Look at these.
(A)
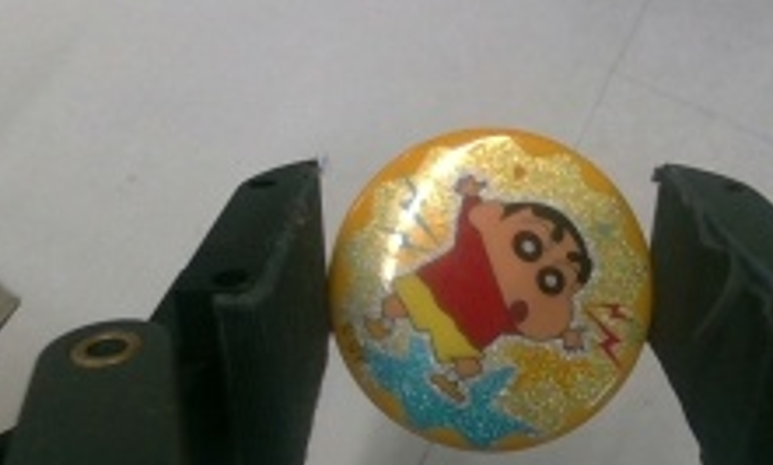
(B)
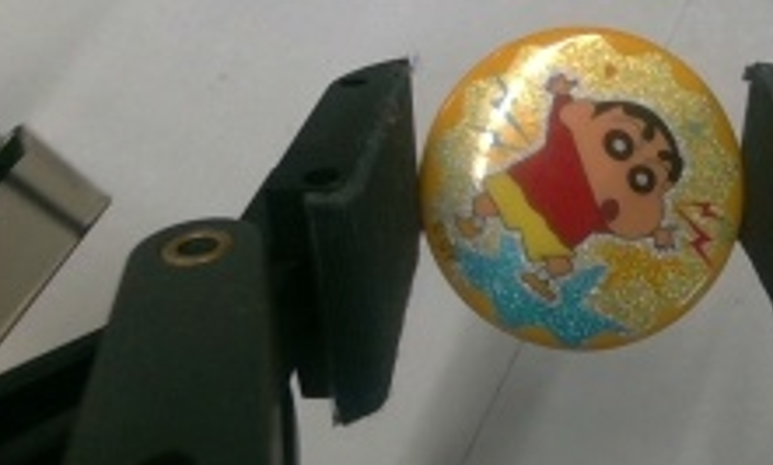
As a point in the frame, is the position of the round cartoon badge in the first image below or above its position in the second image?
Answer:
Below.
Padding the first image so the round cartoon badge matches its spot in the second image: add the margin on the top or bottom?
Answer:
Bottom.
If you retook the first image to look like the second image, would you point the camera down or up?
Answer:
Down.
